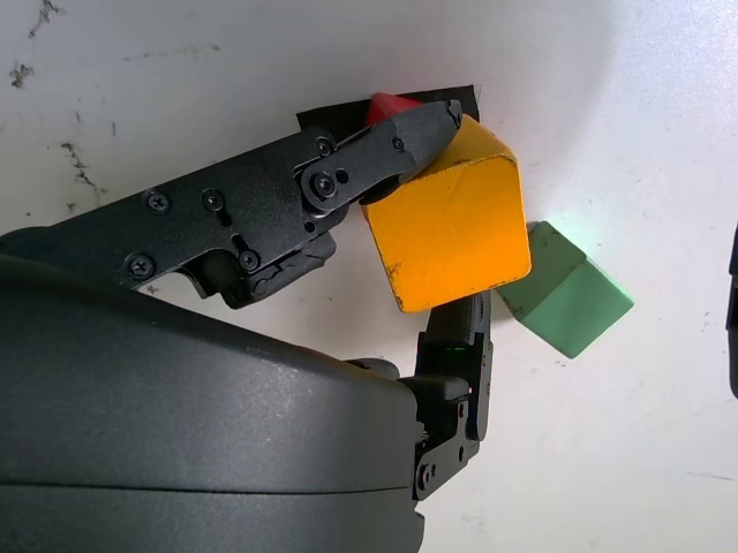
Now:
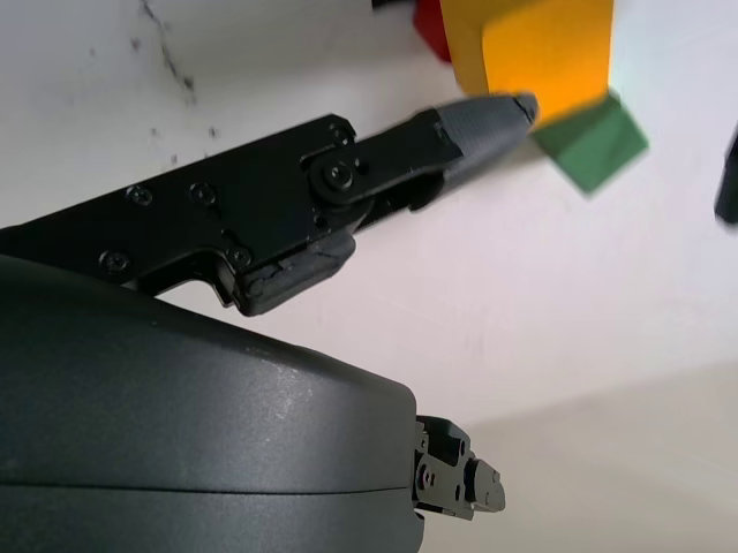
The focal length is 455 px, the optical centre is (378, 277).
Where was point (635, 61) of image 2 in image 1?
[604, 213]
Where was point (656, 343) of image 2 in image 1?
[709, 529]
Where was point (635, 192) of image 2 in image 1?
[637, 349]
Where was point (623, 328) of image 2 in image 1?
[659, 508]
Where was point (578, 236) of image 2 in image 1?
[578, 398]
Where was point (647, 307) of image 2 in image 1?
[684, 481]
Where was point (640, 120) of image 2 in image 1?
[624, 272]
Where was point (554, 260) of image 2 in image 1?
[554, 426]
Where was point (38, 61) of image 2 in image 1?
out of view
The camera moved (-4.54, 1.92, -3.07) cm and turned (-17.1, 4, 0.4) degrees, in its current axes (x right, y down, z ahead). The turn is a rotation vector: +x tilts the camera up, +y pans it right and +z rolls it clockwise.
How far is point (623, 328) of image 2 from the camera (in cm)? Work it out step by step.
In image 1: (659, 508)
Lens distortion: small
With the camera's turn undone = (659, 508) rotated by (17.1, -4, -0.4) degrees = (594, 349)
Shift in x = 594 - 623 = -29 px
Pixels from centre = 594 - 378 = 216 px
Depth = (focal length * move right - pixels from centre * move ahead) / shift = (455 * (-4.54) - 216 * (-3.07)) / (-29) = (-2065.7 - (-663.12)) / (-29) = -1402.58 / (-29) = 48.4 cm
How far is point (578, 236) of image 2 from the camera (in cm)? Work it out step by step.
In image 1: (578, 398)
Lens distortion: small
With the camera's turn undone = (578, 398) rotated by (17.1, -4, -0.4) degrees = (536, 257)
Shift in x = 536 - 578 = -42 px
Pixels from centre = 536 - 378 = 158 px
Depth = (focal length * move right - pixels from centre * move ahead) / shift = (455 * (-4.54) - 158 * (-3.07)) / (-42) = (-2065.7 - (-485.06)) / (-42) = -1580.64 / (-42) = 37.6 cm
